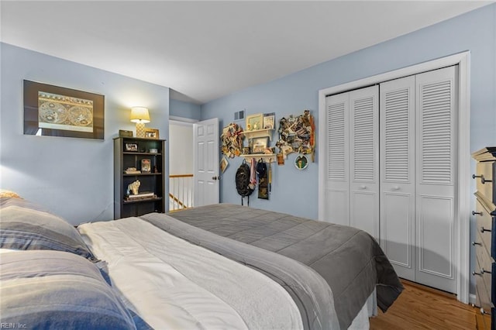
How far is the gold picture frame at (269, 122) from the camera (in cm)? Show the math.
Opposite edges: (269, 113), (269, 129)
Physical span ≈ 26.2 cm
Span in pixels = 129 − 113 = 16 px
Focal length ≈ 230 px
Depth = focal length × physical span / span in pixels = 230 × 26.2 / 16 = 376.6 cm
